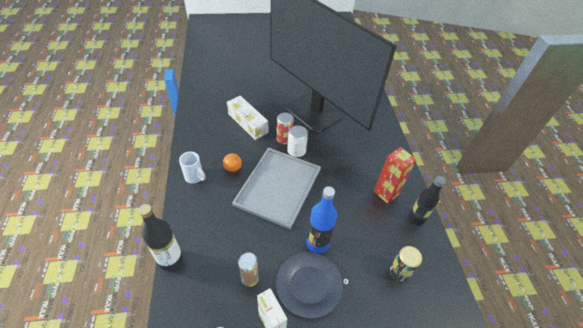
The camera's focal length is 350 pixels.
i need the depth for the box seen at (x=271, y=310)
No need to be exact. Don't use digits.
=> Eighty-nine centimetres
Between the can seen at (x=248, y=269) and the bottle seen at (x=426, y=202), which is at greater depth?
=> The bottle
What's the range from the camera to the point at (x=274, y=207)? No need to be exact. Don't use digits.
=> One hundred twenty-seven centimetres
